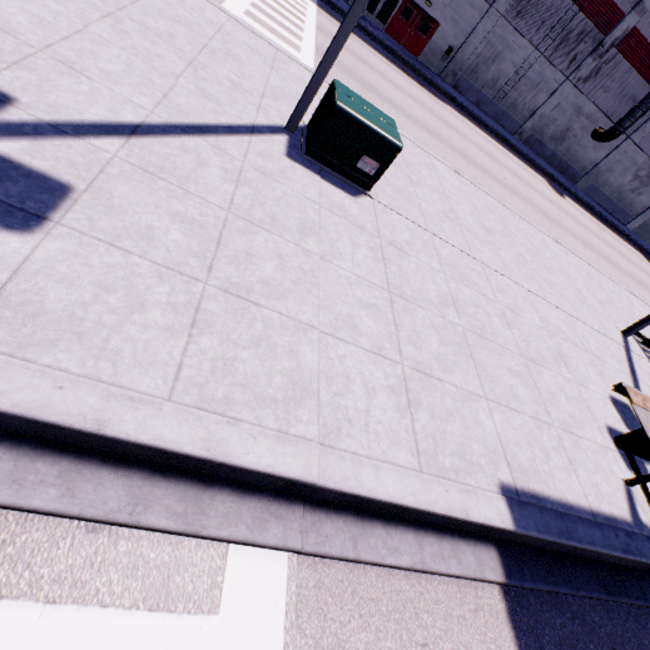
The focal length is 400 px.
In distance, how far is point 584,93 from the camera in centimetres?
2853

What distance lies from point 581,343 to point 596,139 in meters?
30.6

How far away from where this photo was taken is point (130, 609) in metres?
2.38

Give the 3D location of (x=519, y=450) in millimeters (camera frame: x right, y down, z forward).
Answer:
(2377, 1510, 4971)

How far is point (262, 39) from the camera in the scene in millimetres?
9403

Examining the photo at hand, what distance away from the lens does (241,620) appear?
8.66 feet

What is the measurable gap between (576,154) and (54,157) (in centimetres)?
3895

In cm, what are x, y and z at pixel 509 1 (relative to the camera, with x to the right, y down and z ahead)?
(1188, -2089, 2429)

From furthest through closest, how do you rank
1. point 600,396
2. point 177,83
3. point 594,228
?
point 594,228, point 600,396, point 177,83

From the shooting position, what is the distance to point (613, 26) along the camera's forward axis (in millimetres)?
25441

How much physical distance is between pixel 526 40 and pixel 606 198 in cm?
1677

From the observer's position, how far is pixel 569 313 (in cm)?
954

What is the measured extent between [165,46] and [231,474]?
6745 mm

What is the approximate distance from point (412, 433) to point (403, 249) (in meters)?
3.48

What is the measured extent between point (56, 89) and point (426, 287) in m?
5.29

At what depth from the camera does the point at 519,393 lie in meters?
5.82

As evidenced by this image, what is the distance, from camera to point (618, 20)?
2519 centimetres

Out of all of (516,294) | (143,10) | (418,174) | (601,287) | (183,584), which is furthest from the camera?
(601,287)

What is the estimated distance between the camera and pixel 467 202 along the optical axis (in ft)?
35.0

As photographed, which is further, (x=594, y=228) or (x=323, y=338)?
(x=594, y=228)

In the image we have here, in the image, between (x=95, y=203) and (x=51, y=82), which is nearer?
(x=95, y=203)

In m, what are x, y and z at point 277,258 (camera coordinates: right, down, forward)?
(-0.54, -0.78, 4.56)

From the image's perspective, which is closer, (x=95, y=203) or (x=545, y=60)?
(x=95, y=203)
